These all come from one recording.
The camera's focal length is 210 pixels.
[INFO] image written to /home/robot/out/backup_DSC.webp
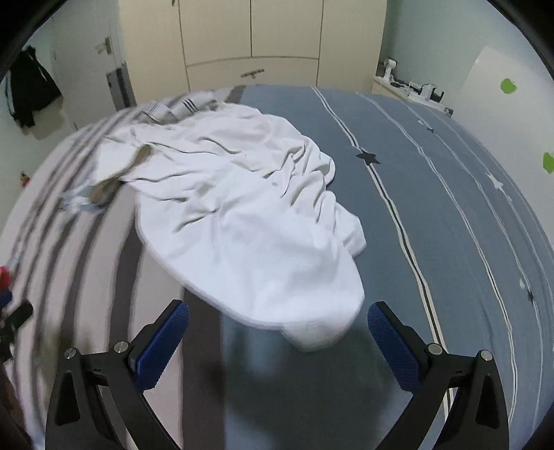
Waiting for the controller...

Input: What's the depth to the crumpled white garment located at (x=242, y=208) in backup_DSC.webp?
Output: 234 millimetres
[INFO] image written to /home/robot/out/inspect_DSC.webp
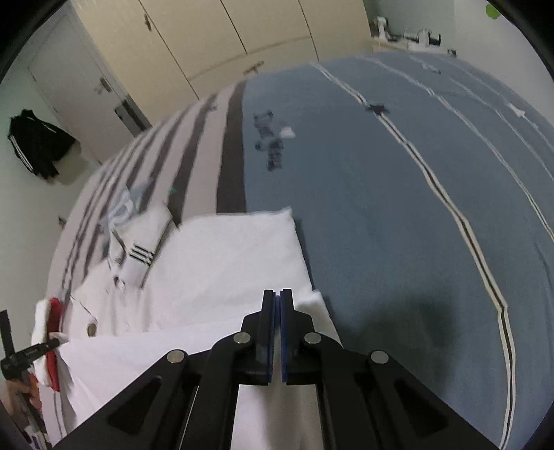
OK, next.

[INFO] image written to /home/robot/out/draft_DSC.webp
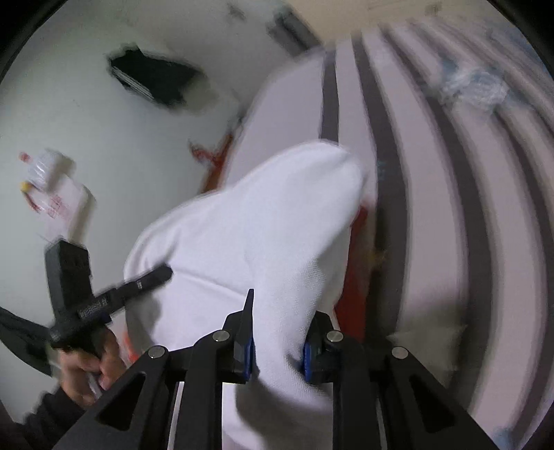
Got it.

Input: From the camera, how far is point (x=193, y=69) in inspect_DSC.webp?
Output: 890 millimetres
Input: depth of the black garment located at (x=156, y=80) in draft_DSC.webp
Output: 1276 millimetres
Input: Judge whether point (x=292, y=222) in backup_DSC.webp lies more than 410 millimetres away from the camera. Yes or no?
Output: No
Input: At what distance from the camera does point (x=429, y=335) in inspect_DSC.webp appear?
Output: 129 millimetres
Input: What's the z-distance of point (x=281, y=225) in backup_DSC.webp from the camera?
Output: 217 millimetres
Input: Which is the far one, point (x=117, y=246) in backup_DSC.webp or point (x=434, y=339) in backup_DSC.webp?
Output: Point (x=117, y=246) in backup_DSC.webp
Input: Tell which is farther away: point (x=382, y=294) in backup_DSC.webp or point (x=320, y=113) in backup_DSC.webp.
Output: Point (x=320, y=113) in backup_DSC.webp
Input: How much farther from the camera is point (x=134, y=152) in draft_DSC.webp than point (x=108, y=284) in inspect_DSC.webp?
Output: 1075 millimetres
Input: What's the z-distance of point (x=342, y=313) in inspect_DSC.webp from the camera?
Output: 164 millimetres
